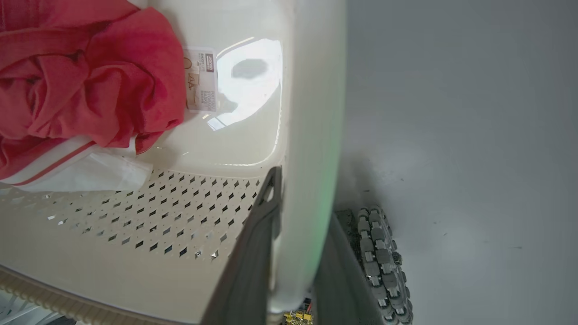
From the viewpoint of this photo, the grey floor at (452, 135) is 39 cm away.
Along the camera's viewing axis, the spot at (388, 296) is 33 cm out.
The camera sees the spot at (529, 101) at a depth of 33 cm.
